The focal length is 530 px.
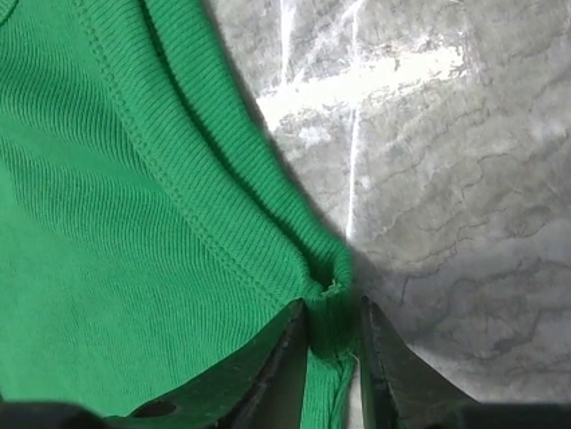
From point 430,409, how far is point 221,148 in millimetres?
107

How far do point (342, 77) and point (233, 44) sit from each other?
0.03 meters

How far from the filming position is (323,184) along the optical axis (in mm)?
144

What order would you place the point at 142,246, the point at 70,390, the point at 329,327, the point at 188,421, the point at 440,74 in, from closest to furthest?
1. the point at 188,421
2. the point at 440,74
3. the point at 329,327
4. the point at 142,246
5. the point at 70,390

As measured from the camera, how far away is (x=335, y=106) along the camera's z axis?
0.14 metres

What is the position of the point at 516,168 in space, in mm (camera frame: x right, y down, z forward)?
(53, -11, 117)

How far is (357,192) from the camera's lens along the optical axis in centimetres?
14.0

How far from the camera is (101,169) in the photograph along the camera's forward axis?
0.620ft

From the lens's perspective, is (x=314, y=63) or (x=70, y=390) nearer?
(x=314, y=63)

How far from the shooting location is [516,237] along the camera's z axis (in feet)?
0.40

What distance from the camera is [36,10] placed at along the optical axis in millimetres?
183

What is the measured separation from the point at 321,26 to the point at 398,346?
0.08 m

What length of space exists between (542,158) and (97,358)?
0.19 metres

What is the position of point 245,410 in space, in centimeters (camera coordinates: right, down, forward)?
(-0.6, 3.0, 8.0)

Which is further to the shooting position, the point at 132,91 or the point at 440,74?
the point at 132,91

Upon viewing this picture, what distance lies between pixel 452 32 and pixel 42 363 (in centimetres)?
22.0

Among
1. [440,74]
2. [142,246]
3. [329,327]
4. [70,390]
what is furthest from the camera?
[70,390]

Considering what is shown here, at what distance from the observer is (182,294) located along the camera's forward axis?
18.8 centimetres

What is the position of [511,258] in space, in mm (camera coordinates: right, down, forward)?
(55, 11, 123)

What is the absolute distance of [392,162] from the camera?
5.22 inches

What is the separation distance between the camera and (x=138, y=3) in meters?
0.16

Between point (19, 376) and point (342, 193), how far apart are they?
195mm
